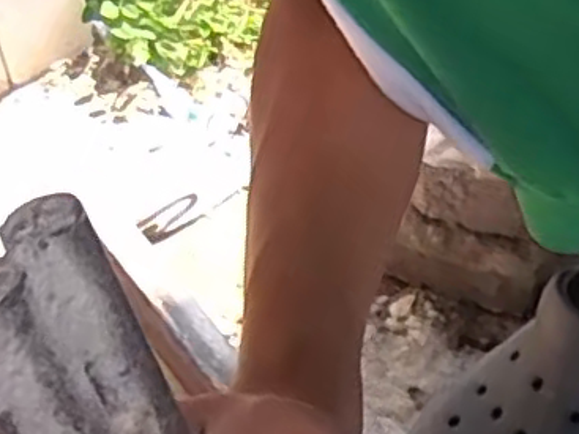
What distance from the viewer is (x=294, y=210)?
30.1cm

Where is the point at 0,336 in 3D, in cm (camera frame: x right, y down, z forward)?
(-4.8, 1.9, 14.5)

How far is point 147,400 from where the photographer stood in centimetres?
18.0

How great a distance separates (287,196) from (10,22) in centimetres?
62.5

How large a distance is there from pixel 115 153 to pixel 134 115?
0.167 feet

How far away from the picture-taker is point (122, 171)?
0.79m

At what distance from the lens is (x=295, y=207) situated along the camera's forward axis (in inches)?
11.86

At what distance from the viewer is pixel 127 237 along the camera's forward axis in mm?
744

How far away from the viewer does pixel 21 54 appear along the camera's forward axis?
85.9 centimetres

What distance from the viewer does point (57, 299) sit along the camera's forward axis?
0.16 metres

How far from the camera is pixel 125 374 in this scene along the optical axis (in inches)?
6.85

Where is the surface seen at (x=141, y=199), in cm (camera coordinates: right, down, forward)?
(-13.0, -1.6, 76.2)

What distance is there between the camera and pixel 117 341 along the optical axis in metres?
0.17

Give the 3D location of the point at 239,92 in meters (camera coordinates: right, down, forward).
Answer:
(-0.052, -0.128, 0.886)
